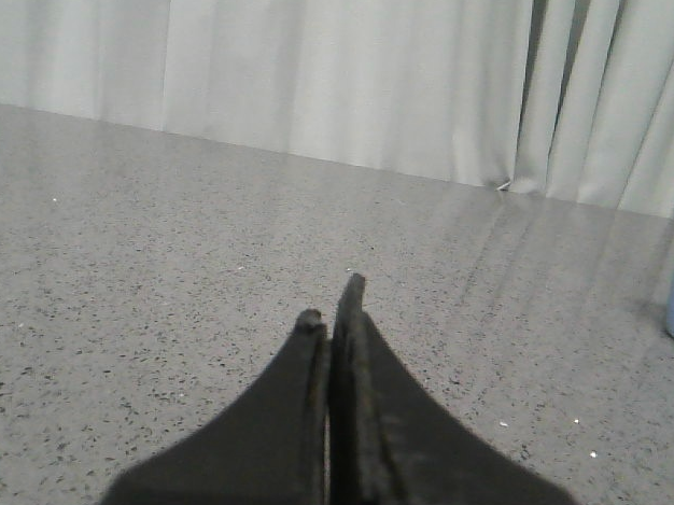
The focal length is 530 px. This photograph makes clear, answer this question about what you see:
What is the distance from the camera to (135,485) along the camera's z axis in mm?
57

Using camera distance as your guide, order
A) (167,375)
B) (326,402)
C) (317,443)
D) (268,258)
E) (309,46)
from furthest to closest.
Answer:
1. (309,46)
2. (268,258)
3. (167,375)
4. (326,402)
5. (317,443)

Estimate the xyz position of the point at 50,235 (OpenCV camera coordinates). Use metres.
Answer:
(-0.206, -0.013, 0.383)

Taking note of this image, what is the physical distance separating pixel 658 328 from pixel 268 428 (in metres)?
0.439

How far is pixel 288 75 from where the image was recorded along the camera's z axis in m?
0.729

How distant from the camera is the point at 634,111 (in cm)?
76.6

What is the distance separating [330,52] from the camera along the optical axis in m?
0.719

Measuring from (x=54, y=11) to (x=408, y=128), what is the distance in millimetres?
500

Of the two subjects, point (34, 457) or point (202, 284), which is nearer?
point (34, 457)

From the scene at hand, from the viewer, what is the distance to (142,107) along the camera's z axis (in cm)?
73.8

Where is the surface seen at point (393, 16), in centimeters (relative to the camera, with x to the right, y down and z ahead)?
(7.6, -31.8, 70.2)

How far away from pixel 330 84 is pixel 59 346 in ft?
1.842

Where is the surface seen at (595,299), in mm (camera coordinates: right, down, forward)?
(220, 40, 454)

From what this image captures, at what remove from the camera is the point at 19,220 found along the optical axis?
1.305 ft

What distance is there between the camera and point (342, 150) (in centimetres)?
77.6

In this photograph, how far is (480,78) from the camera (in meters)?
0.735

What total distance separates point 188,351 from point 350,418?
0.702 feet

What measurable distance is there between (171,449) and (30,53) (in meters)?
0.806

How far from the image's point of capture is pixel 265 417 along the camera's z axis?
0.075 metres

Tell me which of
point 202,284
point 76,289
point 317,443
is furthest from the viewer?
point 202,284

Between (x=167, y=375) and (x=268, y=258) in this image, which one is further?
(x=268, y=258)

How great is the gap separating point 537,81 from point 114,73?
1.930 ft

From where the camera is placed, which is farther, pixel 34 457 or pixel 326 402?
pixel 34 457
